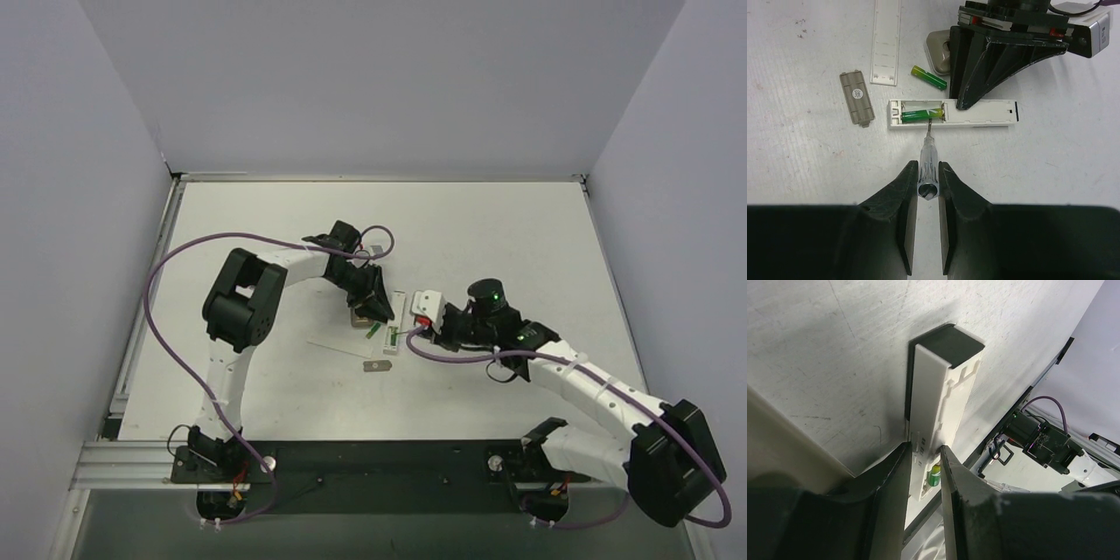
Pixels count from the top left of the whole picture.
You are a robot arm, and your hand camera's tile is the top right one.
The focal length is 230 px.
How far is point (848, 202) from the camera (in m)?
0.231
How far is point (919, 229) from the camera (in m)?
0.246
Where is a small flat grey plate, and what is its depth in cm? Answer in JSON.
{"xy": [857, 97], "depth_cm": 24.5}
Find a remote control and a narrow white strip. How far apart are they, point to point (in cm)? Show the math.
Remote control: at (980, 112), depth ~ 25.6 cm
Narrow white strip: at (885, 44), depth ~ 26.1 cm
Gap across the image ~ 13.3 cm
Depth gap = 26.1 - 25.6 = 0.5 cm
Straight-line distance = sqrt(gap across the image**2 + depth gap**2) = sqrt(13.3**2 + 0.5**2) = 13.3 cm
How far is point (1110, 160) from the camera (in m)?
0.325
